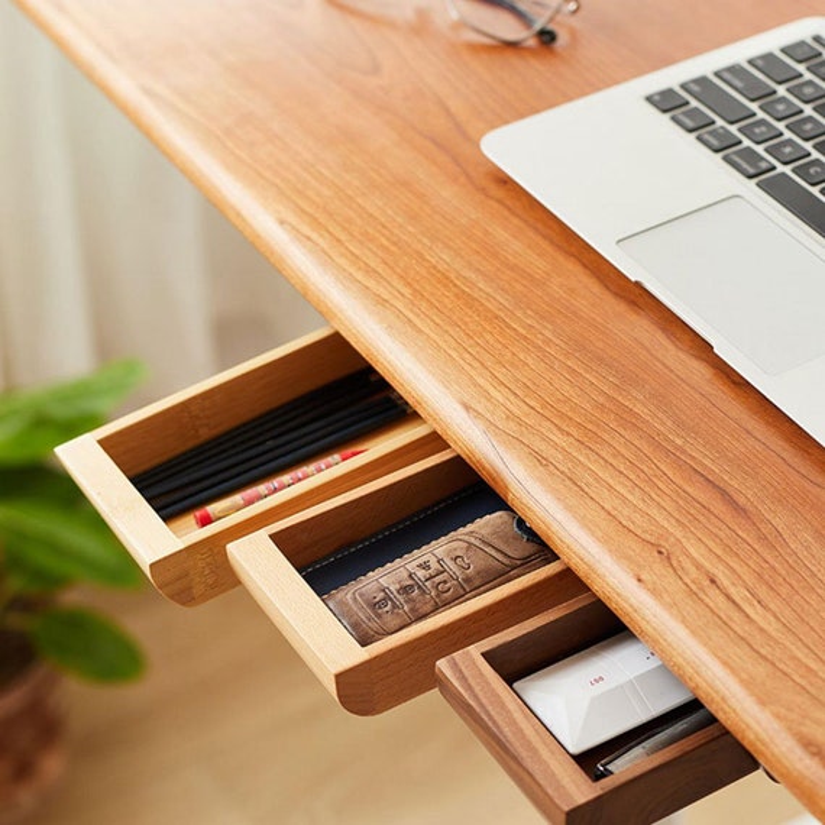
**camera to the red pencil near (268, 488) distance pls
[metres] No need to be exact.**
1.22 metres

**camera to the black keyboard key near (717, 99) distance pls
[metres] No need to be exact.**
1.25 metres

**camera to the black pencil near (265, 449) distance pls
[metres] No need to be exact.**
1.27 metres

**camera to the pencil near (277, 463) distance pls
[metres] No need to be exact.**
1.26 metres

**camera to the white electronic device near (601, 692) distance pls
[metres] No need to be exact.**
1.06 metres

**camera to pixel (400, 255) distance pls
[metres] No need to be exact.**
1.18 metres

